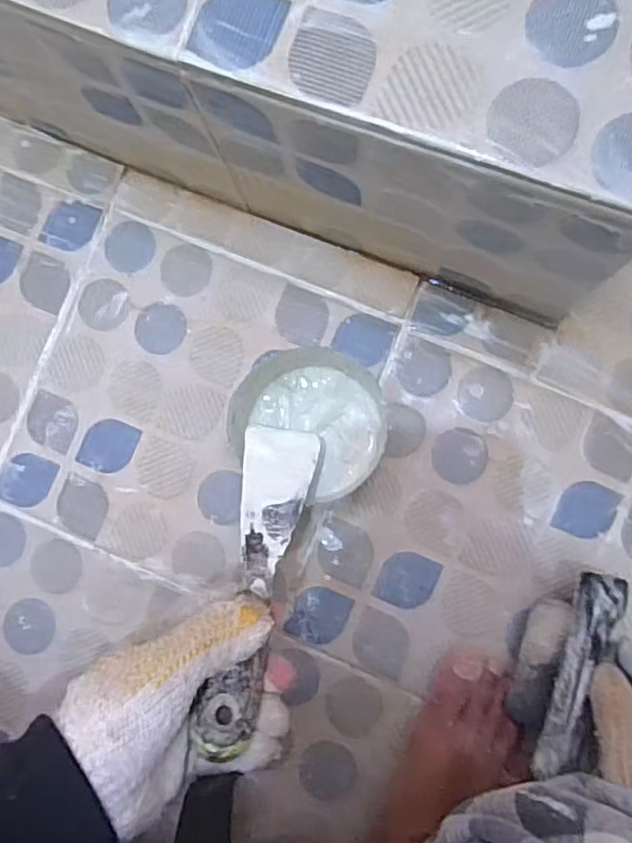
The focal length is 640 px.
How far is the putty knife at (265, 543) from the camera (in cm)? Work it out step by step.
Edge pixels: (289, 428), (223, 763)
Actual span parallel to the image plane ~ 19.2 cm
Span in the image = sqrt((289 - 223)**2 + (763 - 428)**2) = 341 px
Depth = focal length * actual span / span in the image = 640 * 19.2 / 341 = 36.0 cm
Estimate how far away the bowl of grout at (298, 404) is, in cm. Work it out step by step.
Edge pixels: (243, 378), (379, 463)
Actual span parallel to the image plane ~ 11.3 cm
Span in the image = sqrt((379 - 243)**2 + (463 - 378)**2) = 160 px
Depth = focal length * actual span / span in the image = 640 * 11.3 / 160 = 45.2 cm
